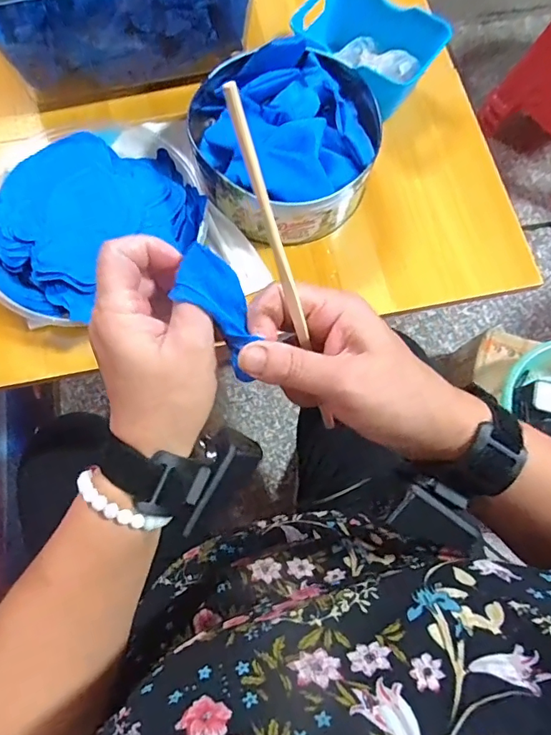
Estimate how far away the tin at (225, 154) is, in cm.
49.9
